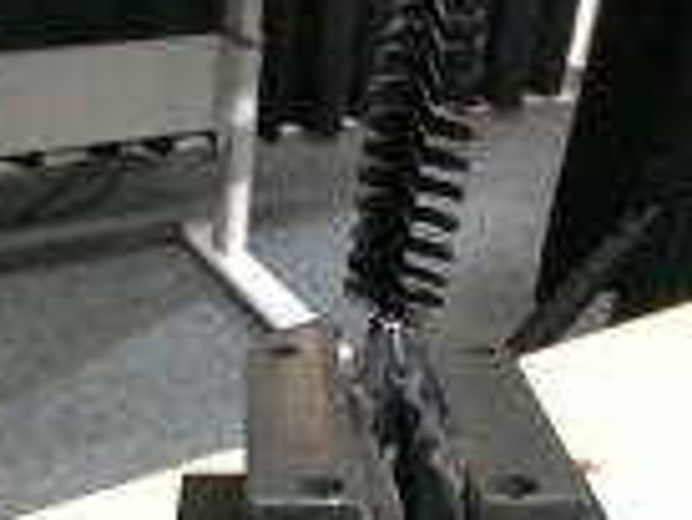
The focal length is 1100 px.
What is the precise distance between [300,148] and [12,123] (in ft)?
2.894

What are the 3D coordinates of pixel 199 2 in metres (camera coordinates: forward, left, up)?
(2.049, 0.272, 0.465)

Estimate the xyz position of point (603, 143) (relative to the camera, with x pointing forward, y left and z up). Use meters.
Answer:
(1.480, -0.331, 0.147)

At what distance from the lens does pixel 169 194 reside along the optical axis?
83.35 inches

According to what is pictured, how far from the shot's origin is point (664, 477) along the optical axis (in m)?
0.427

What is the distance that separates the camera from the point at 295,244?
1.976 metres

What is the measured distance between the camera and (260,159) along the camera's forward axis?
2306mm

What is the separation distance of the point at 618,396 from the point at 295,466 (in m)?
0.449

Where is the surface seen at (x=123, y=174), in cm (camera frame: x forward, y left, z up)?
(217.8, 44.4, 16.6)

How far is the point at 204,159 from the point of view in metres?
2.279

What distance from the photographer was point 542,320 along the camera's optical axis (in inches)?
59.96

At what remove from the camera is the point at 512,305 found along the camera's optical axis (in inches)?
73.01

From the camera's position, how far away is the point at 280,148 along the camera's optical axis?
2.377m

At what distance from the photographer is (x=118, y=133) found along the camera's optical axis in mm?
1690

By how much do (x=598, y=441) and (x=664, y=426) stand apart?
35 mm
